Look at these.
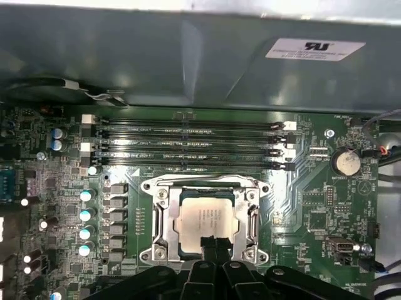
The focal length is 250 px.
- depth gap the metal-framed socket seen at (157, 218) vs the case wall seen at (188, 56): 0.089 m
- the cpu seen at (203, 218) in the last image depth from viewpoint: 0.192 m
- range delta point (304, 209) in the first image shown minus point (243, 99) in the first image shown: 0.028 m
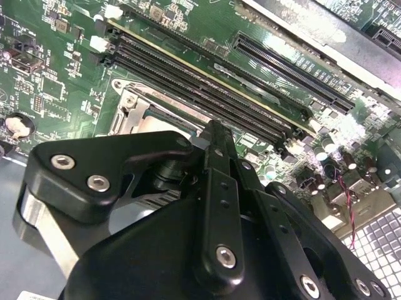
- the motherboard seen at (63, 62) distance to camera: 0.177 m
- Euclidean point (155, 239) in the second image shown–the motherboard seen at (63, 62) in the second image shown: 0.165 m
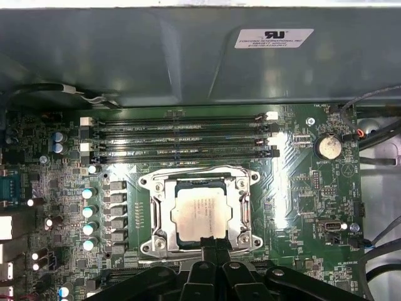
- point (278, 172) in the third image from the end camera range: 0.203 m
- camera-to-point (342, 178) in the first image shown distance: 0.206 m
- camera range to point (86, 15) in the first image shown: 0.077 m
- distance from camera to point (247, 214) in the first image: 0.196 m
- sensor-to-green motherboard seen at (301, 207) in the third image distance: 0.218 m
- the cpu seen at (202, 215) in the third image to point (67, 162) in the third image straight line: 0.122 m
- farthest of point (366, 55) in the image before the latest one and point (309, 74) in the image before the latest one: point (309, 74) in the image before the latest one
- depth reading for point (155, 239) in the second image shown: 0.067 m
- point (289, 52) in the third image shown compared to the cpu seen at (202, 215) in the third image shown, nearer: point (289, 52) in the third image shown
